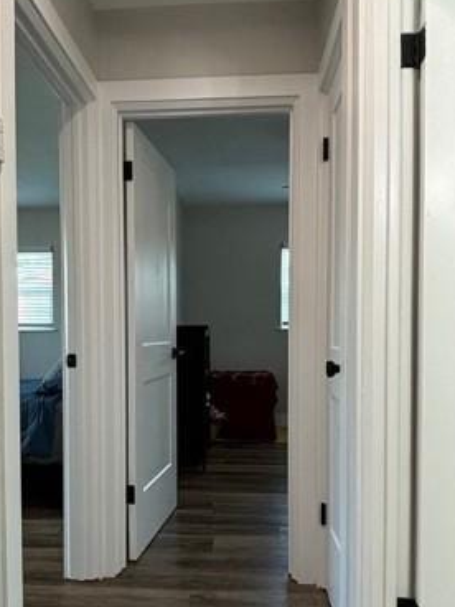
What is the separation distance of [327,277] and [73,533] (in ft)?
5.05

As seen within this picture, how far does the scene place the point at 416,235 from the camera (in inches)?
62.4

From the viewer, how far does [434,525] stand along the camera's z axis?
1.49m

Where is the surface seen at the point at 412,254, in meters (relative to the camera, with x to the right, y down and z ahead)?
(0.50, -0.13, 1.58)

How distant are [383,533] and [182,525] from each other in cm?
180

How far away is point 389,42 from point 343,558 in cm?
153

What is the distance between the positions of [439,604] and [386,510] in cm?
27

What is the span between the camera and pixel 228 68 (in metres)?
2.55

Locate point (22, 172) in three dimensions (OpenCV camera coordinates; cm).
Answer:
(-172, -108, 479)

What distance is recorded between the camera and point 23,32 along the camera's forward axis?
1.85 meters

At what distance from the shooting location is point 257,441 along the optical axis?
5.37 metres

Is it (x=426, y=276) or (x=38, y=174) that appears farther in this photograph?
(x=38, y=174)

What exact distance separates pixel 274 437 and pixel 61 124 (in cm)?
381

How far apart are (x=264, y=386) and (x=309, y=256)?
323 centimetres

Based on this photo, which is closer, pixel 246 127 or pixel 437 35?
pixel 437 35

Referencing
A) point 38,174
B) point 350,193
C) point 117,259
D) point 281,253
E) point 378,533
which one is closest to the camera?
point 378,533

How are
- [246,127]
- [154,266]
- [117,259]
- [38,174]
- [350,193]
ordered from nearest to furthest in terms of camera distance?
[350,193] < [117,259] < [154,266] < [246,127] < [38,174]

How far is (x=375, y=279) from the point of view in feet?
5.18

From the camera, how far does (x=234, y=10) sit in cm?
256

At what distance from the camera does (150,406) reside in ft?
9.30

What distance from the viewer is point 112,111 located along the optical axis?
255cm

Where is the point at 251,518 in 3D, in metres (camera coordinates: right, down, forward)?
(0.13, 1.25, 3.21)

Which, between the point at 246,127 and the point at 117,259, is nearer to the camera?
the point at 117,259
